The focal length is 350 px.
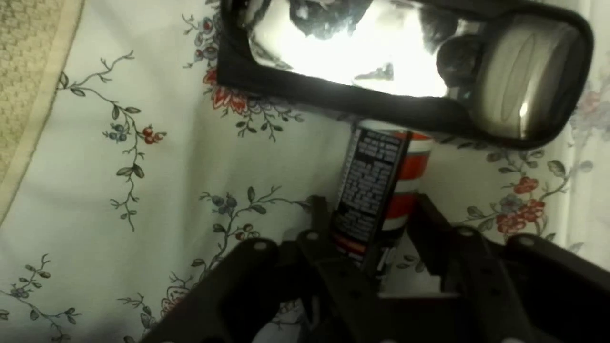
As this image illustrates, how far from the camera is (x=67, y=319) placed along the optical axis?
0.180 metres

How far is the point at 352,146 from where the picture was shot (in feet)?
0.491

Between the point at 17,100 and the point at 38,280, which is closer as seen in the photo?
the point at 17,100

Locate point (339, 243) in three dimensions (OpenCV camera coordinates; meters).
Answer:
(0.014, 0.031, 0.158)

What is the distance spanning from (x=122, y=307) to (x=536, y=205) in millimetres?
212

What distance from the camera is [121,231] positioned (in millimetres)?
167

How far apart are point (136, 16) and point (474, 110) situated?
0.475 ft

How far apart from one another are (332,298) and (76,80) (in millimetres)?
142

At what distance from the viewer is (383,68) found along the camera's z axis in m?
0.141

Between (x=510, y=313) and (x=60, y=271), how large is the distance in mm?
192

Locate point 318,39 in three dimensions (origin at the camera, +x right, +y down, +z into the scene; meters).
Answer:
(0.004, -0.053, 0.138)

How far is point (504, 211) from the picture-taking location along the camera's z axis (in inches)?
6.74

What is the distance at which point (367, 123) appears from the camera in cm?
14.6

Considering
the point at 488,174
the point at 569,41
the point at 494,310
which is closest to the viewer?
the point at 494,310

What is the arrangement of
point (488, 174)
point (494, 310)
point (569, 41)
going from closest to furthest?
point (494, 310), point (569, 41), point (488, 174)

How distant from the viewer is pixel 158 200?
163 millimetres

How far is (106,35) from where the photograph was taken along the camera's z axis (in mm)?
146

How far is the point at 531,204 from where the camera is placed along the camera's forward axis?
6.71 inches

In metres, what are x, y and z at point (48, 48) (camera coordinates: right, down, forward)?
(-0.106, -0.052, 0.144)

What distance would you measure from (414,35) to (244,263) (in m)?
0.107

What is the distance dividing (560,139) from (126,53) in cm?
19.8

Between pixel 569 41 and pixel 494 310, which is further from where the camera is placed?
pixel 569 41
